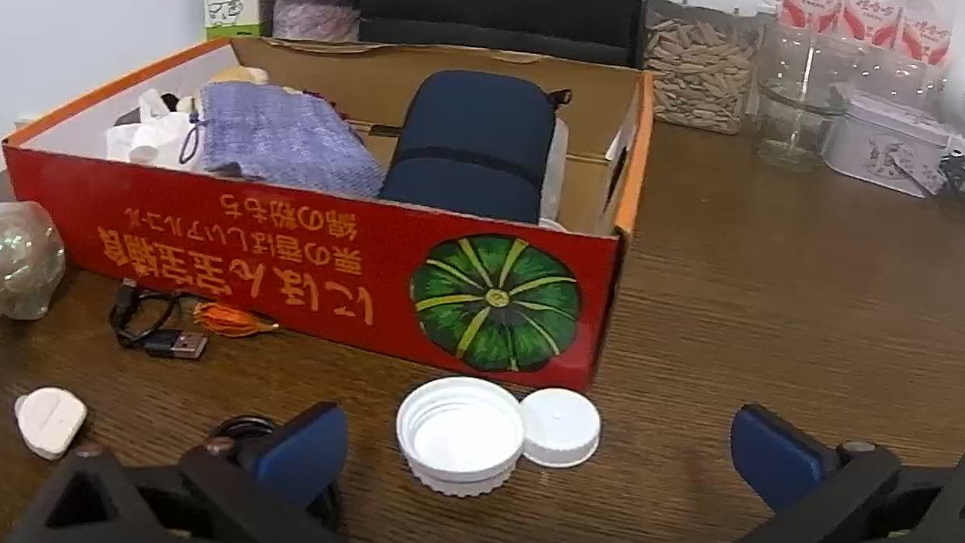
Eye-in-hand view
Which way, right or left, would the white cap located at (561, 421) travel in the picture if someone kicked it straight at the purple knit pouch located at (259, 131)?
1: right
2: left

2

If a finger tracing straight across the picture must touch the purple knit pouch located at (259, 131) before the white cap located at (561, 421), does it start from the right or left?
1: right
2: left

2

